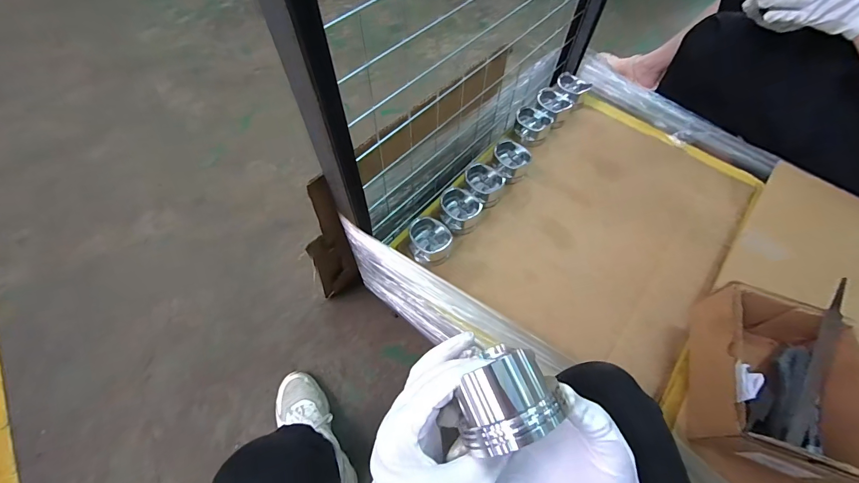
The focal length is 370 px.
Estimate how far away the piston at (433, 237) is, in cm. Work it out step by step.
Opposite edges: (427, 216), (427, 264)
Actual size ≈ 8.5 cm
Apparent size = 264 − 216 = 48 px
Distance = focal length × actual size ÷ apparent size = 370 × 8.5 ÷ 48 = 65.5 cm
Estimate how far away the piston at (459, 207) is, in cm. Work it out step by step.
Opposite edges: (458, 187), (458, 234)
Actual size ≈ 9.0 cm
Apparent size = 234 − 187 = 47 px
Distance = focal length × actual size ÷ apparent size = 370 × 9.0 ÷ 47 = 70.9 cm
